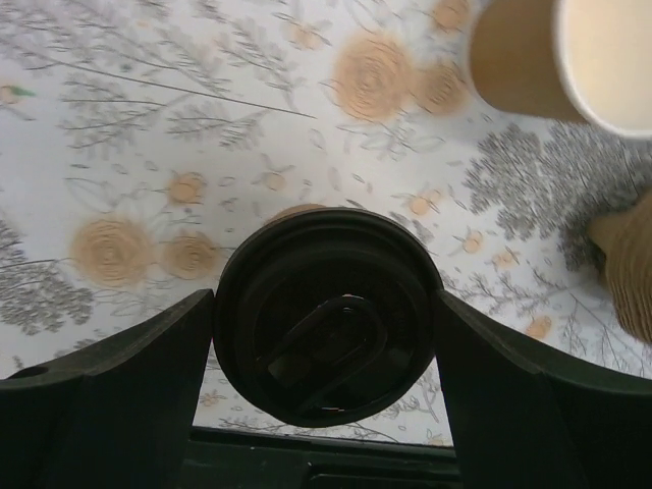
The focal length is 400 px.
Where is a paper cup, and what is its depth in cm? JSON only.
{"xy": [564, 60], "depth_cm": 14.1}
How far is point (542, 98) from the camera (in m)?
0.17
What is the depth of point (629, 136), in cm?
15.4
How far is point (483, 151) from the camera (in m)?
0.24
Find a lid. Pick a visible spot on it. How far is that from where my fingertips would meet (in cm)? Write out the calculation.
Where the fingertips would meet: at (322, 300), depth ≈ 14.9 cm
Lid: at (322, 328), depth ≈ 13.8 cm
Forward = object depth - fingertip depth = 13.8 - 14.9 = -1.1 cm
Right of the fingertips ≈ 0.0 cm
Down from the fingertips ≈ 0.8 cm
Distance = √(forward² + right² + down²) = √((-1.1)² + 0.0² + 0.8²) = 1.4 cm
